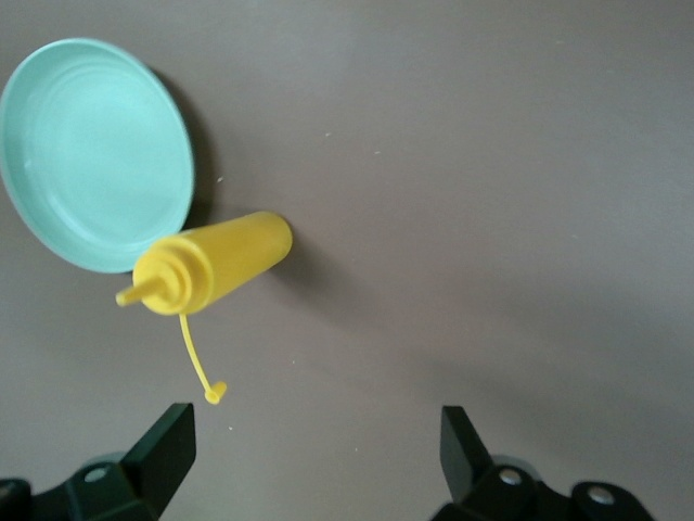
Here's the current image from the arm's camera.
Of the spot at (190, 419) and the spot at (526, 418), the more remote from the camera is the spot at (526, 418).
